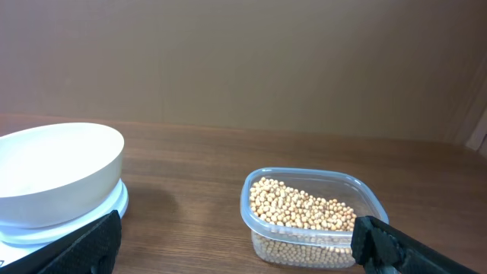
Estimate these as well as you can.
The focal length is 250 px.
> If this photo were printed on thin paper and viewed from the back against a light, which side would the white scale near (20,240) be on, right or left?
1. right
2. left
1
> Suppose a toy car drives from the white scale near (20,240) straight to the photo's right side. Does it have to cross the middle of the photo?
1. yes
2. no
1
